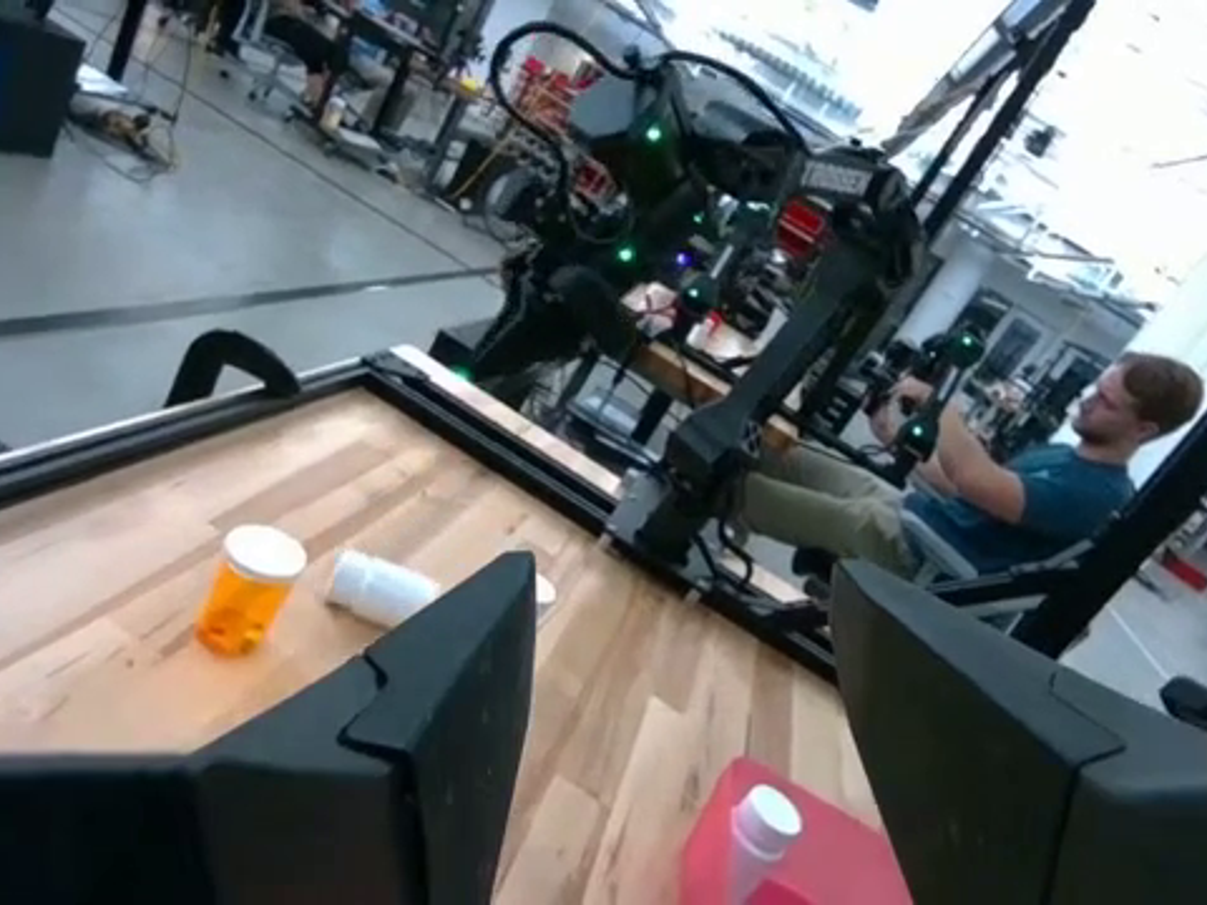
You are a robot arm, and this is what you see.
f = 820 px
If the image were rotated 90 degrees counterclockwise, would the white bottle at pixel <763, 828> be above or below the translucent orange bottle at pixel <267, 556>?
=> above
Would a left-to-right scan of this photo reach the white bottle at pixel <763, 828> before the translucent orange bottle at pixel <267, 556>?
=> no
